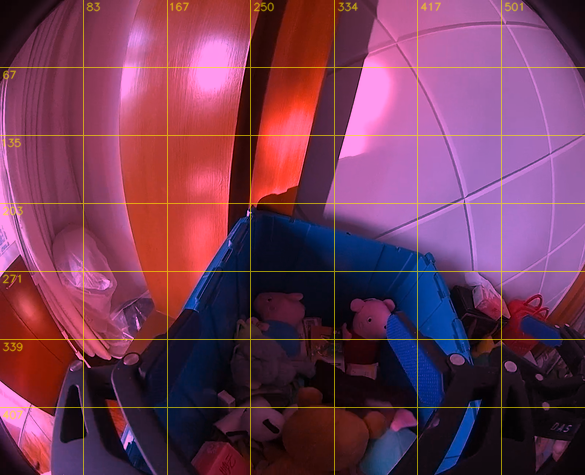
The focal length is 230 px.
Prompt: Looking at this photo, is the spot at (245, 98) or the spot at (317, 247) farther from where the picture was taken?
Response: spot at (317, 247)

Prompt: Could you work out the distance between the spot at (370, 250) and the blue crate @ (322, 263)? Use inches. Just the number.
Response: 4.3

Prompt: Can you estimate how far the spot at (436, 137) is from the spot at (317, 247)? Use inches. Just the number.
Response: 15.1

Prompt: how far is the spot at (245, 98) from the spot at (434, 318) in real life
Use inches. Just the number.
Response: 20.1

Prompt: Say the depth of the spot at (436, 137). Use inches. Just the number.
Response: 15.5

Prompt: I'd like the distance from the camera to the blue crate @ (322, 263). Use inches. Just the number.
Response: 19.1

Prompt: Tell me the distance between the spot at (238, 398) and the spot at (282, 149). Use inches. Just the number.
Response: 17.4

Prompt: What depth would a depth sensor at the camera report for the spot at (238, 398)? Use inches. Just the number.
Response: 12.1

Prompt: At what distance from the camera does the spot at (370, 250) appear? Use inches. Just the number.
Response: 17.9

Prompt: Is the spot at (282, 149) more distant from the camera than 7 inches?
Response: yes

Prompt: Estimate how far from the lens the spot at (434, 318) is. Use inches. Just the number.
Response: 13.4

